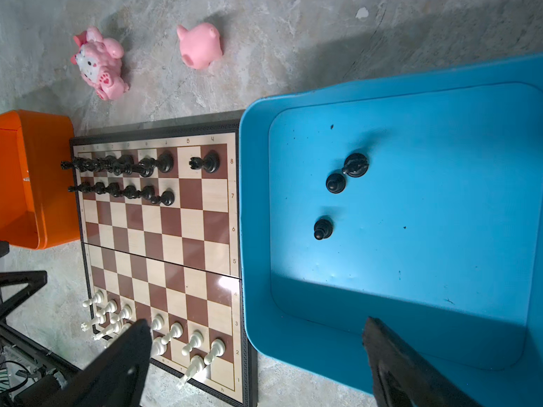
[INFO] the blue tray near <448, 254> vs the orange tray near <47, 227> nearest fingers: The blue tray.
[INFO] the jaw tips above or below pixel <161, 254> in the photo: Below.
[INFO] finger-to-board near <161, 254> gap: 8.6 inches.
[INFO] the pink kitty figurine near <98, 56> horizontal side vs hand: Left.
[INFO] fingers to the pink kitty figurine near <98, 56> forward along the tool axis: 9.4 inches.
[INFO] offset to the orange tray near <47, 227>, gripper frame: Left by 11.3 inches; down by 3.8 inches; forward by 8.6 inches.
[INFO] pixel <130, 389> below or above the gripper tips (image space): Below.
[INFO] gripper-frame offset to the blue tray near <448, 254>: Right by 5.5 inches; down by 0.9 inches; forward by 2.8 inches.
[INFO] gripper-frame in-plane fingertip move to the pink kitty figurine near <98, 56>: Left by 6.7 inches; up by 3.9 inches.
